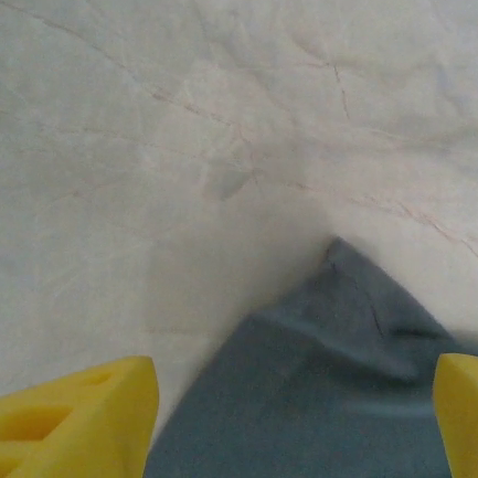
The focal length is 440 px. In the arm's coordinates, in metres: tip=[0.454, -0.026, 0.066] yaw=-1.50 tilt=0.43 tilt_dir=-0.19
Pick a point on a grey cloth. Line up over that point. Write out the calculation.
Grey cloth: pixel (316, 390)
Where the gripper would land: (278, 321)
Offset right in the picture ~ 0.012 m
Offset up in the picture ~ -0.023 m
Picture right, in the arm's axes = (cos(yaw), sin(yaw)) = (cos(-1.50), sin(-1.50)) = (0.071, -0.997)
Picture up, in the arm's axes = (-sin(yaw), cos(yaw)) = (0.997, 0.071)
Move = offset right * picture right + offset up * picture up = 0.012 * (0.071, -0.997) + (-0.023) * (0.997, 0.071) = (-0.022, -0.014) m
New position = tip + move = (0.454, -0.026) + (-0.022, -0.014) = (0.432, -0.040) m
Length of the move = sqrt((-0.022)**2 + (-0.014)**2) = 0.026 m
Lined up to begin with (within 0.02 m)? 0.026 >= 0.02, so no
